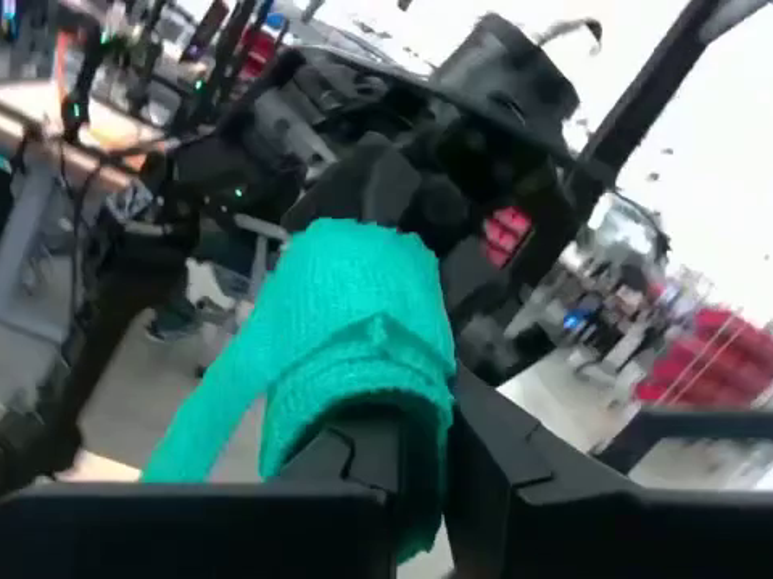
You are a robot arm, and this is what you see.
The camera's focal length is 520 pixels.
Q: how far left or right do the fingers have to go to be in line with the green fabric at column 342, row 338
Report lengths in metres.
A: Left by 0.013 m
